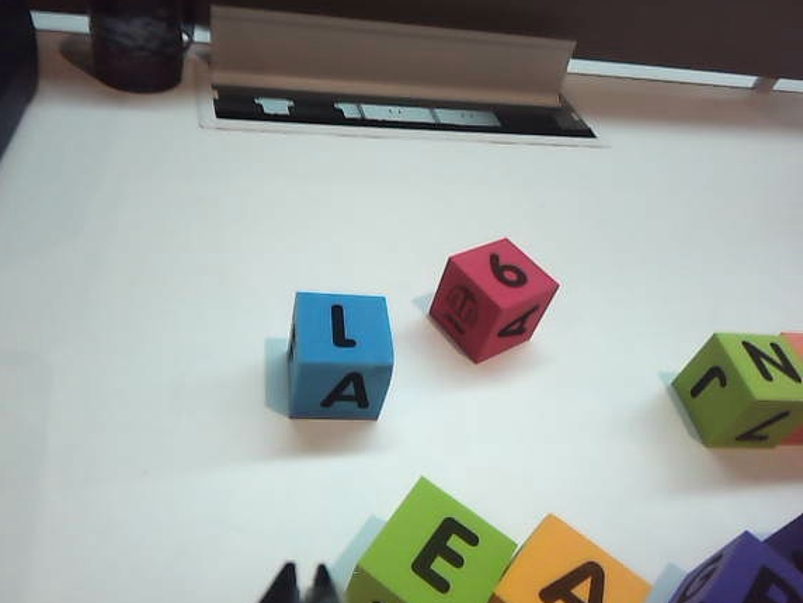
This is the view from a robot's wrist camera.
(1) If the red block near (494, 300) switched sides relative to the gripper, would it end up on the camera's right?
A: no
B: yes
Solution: A: no
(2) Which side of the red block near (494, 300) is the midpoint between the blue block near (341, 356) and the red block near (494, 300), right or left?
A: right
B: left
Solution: B: left
